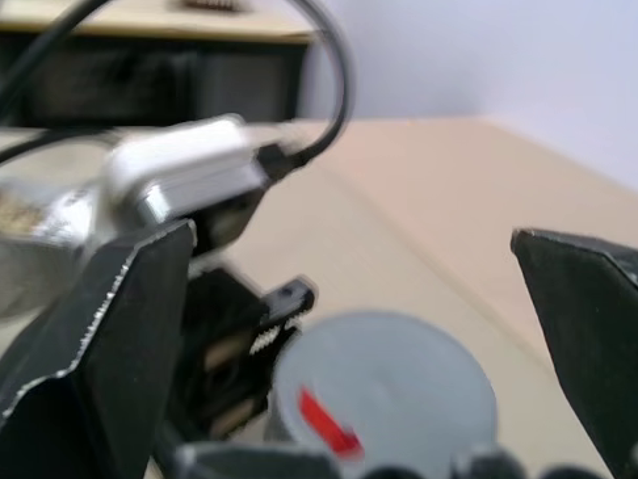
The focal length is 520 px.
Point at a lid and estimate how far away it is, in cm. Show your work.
Position in the image: (382, 378)
Edge pixels: (272, 388), (496, 406)
Span in the image = √((496 - 272)² + (406 - 388)²) = 225 px
Physical span ≈ 5.6 cm
Distance from the camera = focal length × physical span / span in the image = 520 × 5.6 / 225 = 12.9 cm
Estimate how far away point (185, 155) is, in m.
0.157
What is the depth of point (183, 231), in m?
0.097
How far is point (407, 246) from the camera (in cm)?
48.1
